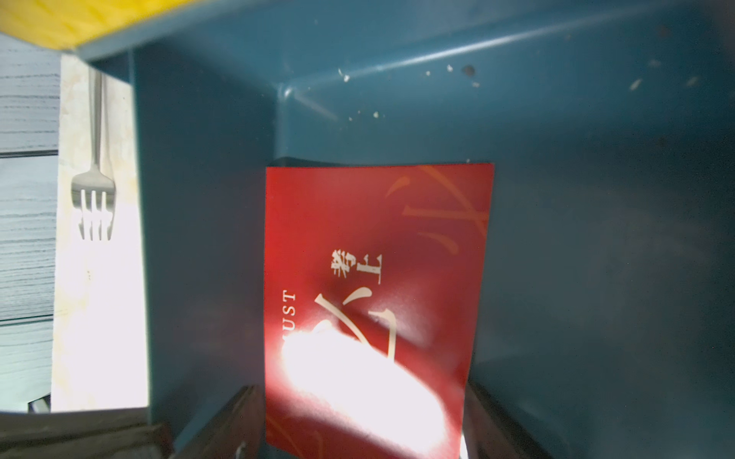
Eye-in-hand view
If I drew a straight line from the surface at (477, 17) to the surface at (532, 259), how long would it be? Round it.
about 7 centimetres
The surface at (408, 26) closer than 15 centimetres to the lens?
yes
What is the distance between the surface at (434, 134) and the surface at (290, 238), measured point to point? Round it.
about 7 centimetres
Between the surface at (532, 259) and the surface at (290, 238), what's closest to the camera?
the surface at (532, 259)
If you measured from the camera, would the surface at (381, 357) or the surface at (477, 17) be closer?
the surface at (477, 17)
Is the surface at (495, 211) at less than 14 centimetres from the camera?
yes
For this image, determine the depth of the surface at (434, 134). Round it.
about 9 centimetres
